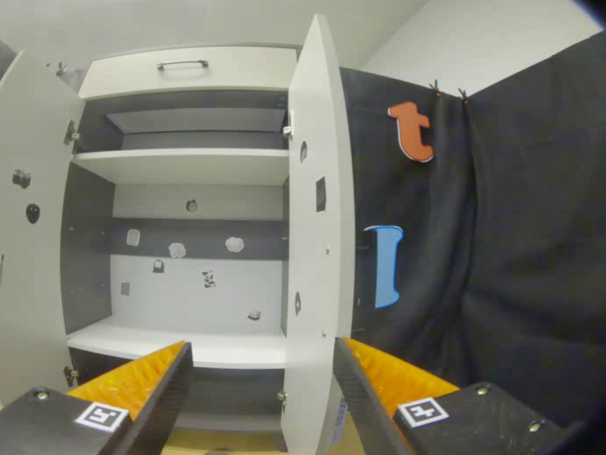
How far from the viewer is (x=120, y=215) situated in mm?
683

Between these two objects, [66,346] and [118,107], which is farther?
[118,107]

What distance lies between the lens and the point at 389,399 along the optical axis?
0.301 feet

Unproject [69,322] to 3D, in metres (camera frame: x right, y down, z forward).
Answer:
(-0.500, 0.243, 0.423)

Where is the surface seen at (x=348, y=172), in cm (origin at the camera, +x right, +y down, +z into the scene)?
(4.3, -5.6, 24.9)

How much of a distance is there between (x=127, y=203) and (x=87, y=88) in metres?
0.394

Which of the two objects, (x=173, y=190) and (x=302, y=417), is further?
(x=173, y=190)

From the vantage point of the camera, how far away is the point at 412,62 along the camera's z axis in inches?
61.06

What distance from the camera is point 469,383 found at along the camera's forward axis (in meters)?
0.809

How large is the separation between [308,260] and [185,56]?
0.566m

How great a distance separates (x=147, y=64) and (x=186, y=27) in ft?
5.501

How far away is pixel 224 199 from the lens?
75.0 centimetres

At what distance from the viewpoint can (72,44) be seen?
1132mm

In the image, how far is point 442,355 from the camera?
0.980 metres

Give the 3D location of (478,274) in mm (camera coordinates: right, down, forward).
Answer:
(689, 200, 932)

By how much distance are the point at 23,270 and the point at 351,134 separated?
1.003m

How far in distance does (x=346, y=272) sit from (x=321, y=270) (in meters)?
0.057

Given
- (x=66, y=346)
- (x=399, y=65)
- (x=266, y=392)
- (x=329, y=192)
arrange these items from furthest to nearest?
(x=399, y=65)
(x=266, y=392)
(x=66, y=346)
(x=329, y=192)

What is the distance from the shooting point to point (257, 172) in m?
0.638

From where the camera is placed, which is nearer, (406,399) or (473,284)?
(406,399)

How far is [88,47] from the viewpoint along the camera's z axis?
1.251 m

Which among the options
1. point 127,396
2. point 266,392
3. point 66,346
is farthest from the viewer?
point 266,392

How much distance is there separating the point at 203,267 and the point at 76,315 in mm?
372
